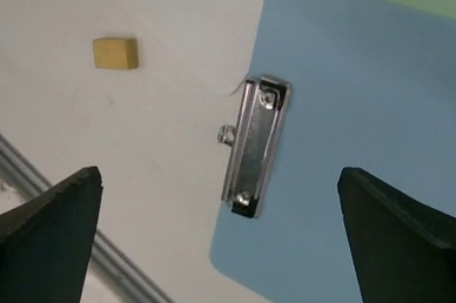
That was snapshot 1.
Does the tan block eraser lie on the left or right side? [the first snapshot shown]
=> left
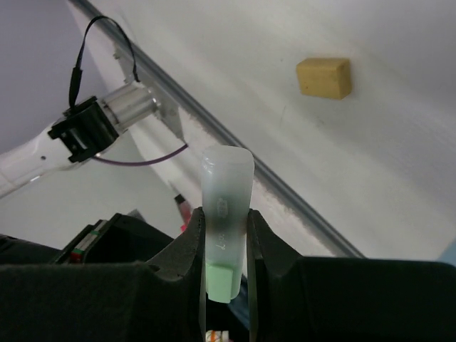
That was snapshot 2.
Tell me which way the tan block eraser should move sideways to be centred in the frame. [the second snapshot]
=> left
